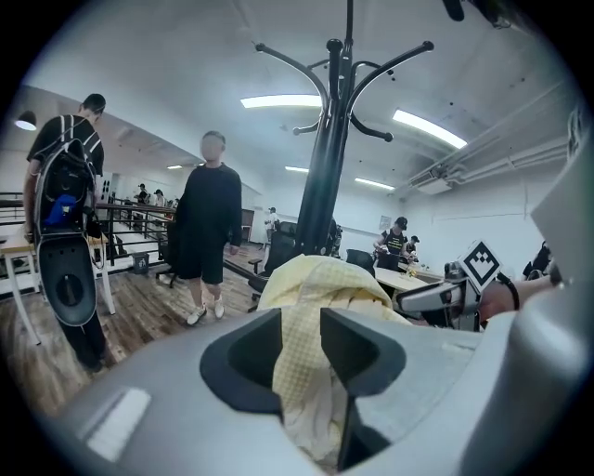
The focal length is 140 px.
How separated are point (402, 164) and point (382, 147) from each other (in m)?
0.830

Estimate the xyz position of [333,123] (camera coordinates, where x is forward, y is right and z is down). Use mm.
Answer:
(197, 60, -203)

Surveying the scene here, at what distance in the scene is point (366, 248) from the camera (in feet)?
15.969

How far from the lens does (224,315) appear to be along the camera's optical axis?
1.321m

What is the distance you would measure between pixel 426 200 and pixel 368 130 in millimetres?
4783

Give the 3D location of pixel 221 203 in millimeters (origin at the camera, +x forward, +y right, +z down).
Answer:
(936, -572, -274)

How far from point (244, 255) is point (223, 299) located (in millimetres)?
2257

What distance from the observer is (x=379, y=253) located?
2.115 metres

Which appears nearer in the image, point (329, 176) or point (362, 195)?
point (329, 176)

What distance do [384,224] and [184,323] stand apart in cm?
579.4

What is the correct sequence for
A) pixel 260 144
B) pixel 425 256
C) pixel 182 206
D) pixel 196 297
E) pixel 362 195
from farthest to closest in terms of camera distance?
pixel 362 195
pixel 260 144
pixel 425 256
pixel 196 297
pixel 182 206

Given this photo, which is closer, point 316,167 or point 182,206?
point 316,167

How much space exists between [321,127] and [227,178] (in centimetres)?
97.4

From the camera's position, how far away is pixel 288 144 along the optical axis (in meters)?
3.331

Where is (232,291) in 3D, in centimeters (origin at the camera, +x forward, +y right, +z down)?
(184.9, -96.2, 74.2)

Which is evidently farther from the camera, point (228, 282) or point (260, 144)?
point (260, 144)

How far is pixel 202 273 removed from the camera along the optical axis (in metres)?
0.996

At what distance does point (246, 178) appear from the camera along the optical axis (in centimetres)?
394.9

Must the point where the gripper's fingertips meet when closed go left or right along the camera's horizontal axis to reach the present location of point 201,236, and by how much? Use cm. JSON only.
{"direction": "left", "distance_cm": 74.4}

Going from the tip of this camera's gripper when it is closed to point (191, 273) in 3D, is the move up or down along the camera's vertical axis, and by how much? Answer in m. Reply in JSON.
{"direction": "down", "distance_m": 0.228}

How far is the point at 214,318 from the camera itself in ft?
4.044

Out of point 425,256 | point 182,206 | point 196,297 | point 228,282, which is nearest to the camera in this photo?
point 182,206

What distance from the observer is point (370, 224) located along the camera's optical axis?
4.730 m

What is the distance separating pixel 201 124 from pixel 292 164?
3016 millimetres

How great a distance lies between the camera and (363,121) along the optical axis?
2067 mm

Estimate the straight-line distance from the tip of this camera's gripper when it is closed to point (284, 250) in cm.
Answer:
169.2

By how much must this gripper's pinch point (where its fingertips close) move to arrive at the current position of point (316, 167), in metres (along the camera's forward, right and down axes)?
(0.100, 0.020, -0.171)
